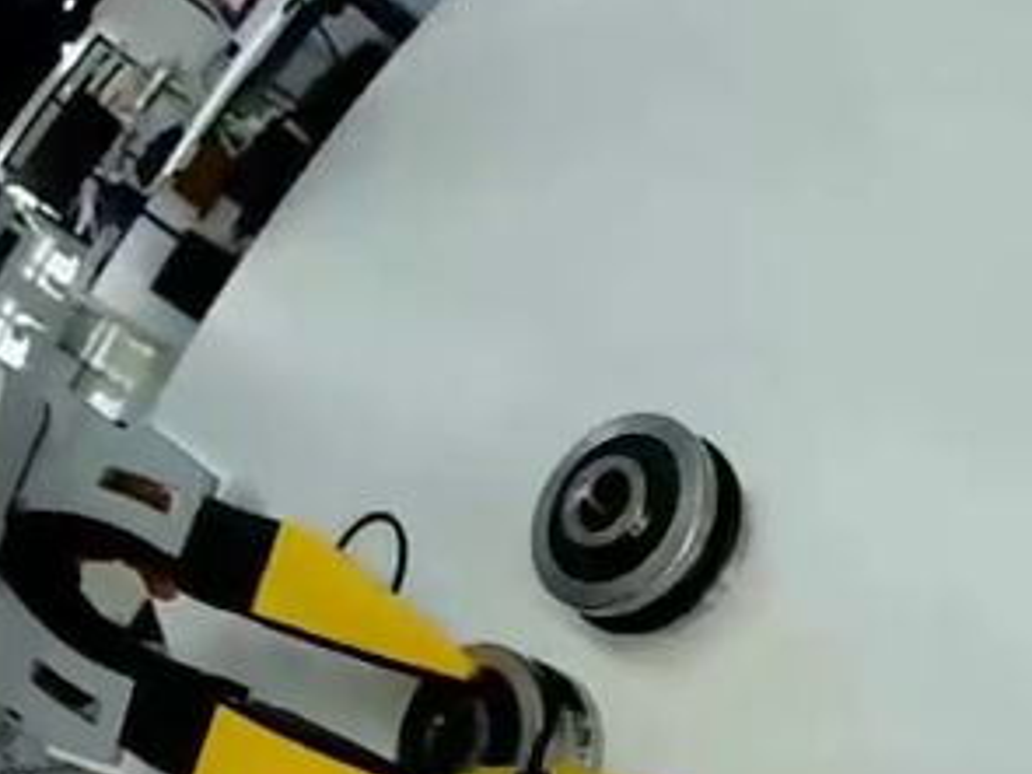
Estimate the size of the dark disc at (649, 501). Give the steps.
True span ~ 4.1 cm
Endpoints: (577, 611), (695, 433)
Apparent span = sqrt((695 - 577)**2 + (611 - 433)**2) = 214 px
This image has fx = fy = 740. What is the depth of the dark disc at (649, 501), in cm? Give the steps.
Depth = focal length * true span / apparent span = 740 * 4.1 / 214 = 14.2 cm
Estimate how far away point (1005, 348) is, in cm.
11.9
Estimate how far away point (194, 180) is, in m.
3.487
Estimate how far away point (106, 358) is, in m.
4.003
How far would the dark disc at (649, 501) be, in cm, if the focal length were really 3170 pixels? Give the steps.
Depth = focal length * true span / apparent span = 3170 * 4.1 / 214 = 60.7 cm
